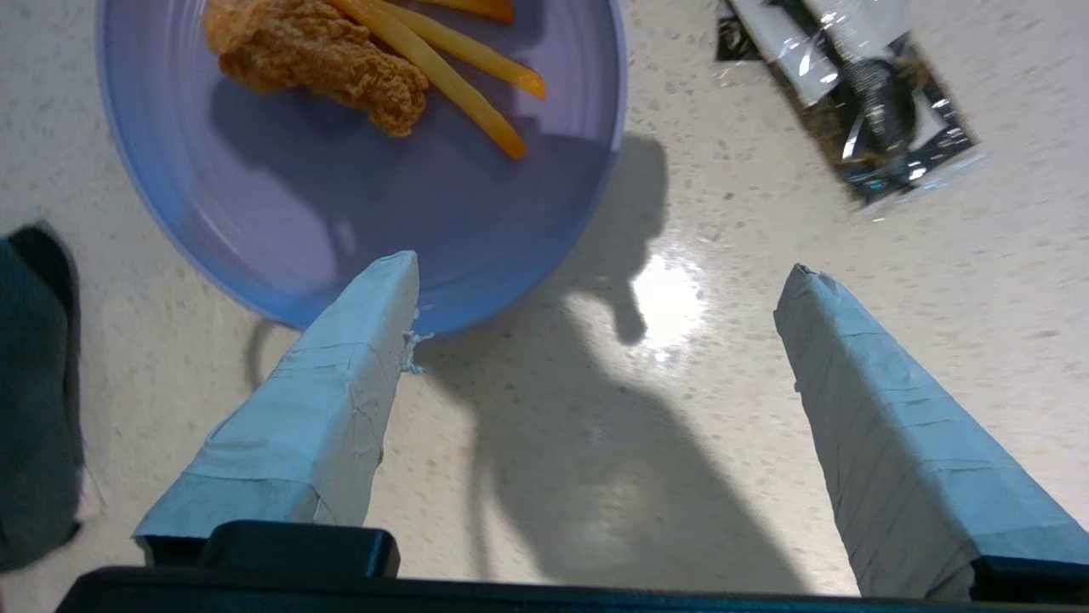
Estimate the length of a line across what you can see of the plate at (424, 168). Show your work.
Physical span ≈ 18.8 cm
Edge pixels: (128, 168), (612, 168)
Span in the image = 612 − 128 = 484 px
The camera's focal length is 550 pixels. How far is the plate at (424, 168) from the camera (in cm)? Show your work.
Depth = focal length × physical span ÷ span in the image = 550 × 18.8 ÷ 484 = 21.4 cm
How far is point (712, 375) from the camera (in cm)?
24.9
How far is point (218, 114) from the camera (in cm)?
22.2
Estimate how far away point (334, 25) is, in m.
0.194
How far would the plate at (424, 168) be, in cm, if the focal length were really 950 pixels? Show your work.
Depth = focal length × physical span ÷ span in the image = 950 × 18.8 ÷ 484 = 36.9 cm
